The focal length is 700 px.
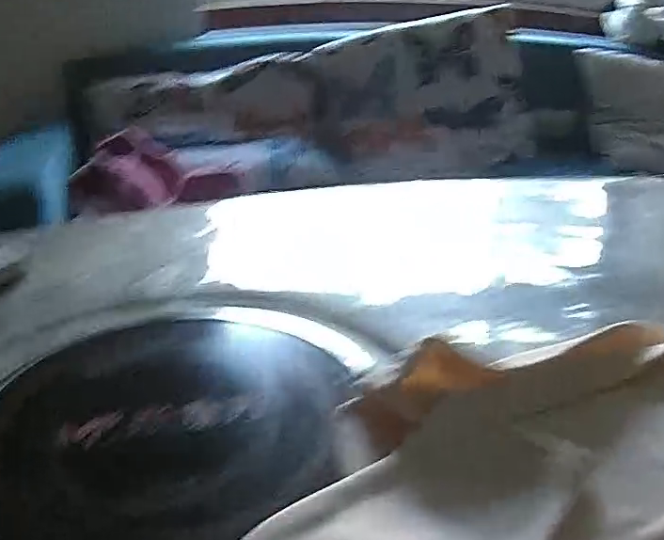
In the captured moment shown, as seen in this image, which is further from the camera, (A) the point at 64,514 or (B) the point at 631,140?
(B) the point at 631,140

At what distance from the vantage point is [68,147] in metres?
1.645

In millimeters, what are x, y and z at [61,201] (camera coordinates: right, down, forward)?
(-544, -160, 1361)

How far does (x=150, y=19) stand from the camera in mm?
1890

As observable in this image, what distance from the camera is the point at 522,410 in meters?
0.320

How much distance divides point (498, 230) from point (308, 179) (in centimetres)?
119.8

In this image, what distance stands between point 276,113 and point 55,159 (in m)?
0.628

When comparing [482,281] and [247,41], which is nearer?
[482,281]

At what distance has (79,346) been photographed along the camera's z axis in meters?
0.407

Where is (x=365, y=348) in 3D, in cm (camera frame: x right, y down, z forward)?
(1.9, 4.4, 39.2)

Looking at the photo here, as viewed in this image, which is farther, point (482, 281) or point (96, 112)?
point (96, 112)

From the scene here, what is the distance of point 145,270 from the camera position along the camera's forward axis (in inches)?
19.85

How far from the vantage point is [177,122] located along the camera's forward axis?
1774 mm

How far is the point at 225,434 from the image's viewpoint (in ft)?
1.071

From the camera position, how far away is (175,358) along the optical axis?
38.9cm

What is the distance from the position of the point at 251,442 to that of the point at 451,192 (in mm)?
402

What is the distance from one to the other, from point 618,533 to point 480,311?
20.1cm

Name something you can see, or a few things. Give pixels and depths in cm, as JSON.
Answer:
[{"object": "round black hob", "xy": [145, 451], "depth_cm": 31.5}, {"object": "cream garment", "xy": [655, 506], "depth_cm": 26.6}, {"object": "grey quilted table", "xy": [513, 244], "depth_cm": 54.1}]
